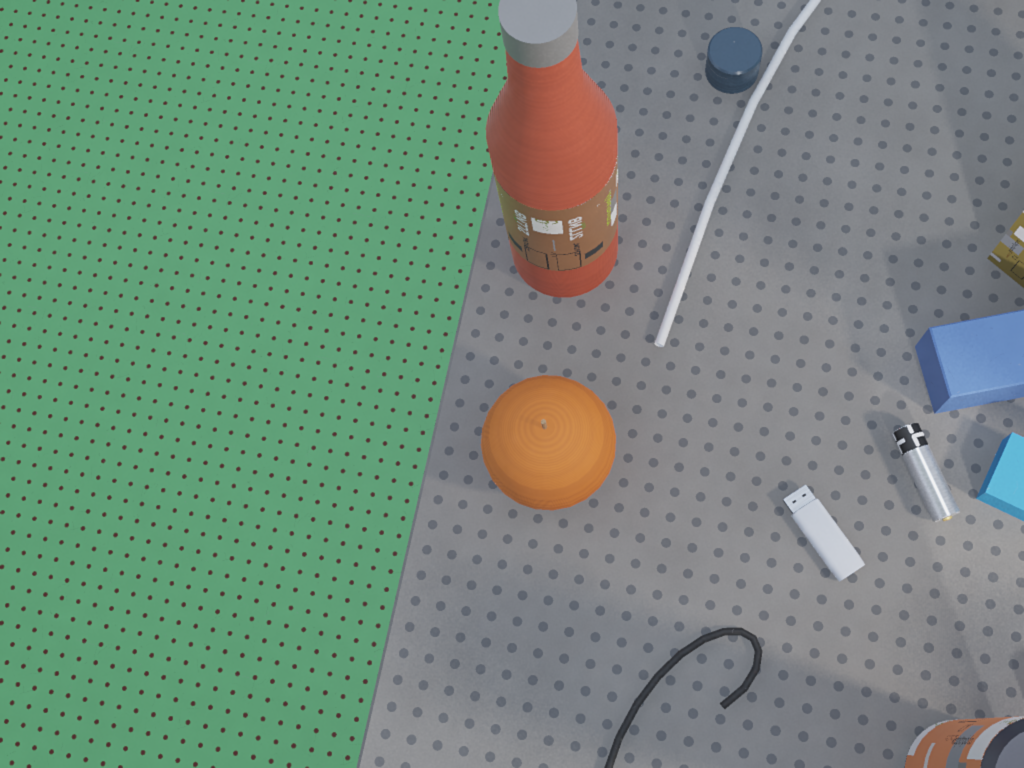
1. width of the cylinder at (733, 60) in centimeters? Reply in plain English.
Just about 3.0 cm.
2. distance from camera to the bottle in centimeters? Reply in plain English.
Depth: 51.5 cm.
